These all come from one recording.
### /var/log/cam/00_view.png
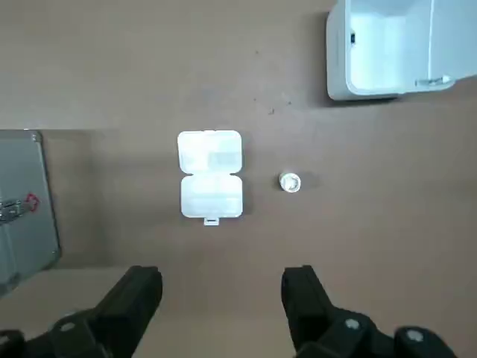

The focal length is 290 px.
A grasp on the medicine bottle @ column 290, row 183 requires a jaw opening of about 0.04 meters.
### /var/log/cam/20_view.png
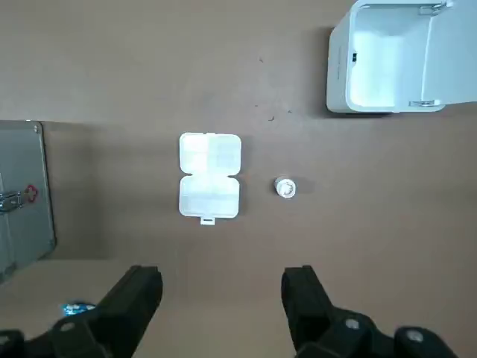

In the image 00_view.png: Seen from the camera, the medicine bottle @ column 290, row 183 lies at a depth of 0.49 meters.
